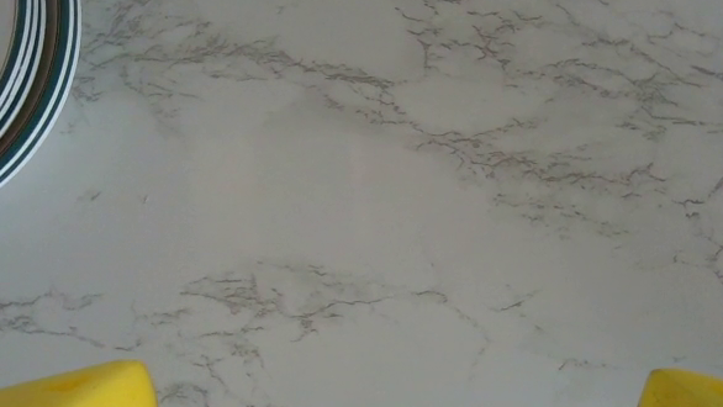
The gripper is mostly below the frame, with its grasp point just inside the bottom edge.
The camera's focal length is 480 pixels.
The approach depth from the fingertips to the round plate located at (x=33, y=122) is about 138 millimetres.
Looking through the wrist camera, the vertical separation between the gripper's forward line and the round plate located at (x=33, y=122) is 14 millimetres up.
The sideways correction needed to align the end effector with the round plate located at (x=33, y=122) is 162 millimetres to the left.
